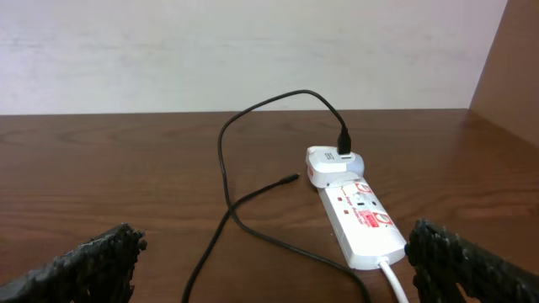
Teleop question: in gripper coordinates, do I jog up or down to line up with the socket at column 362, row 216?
Down.
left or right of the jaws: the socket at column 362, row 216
Right.
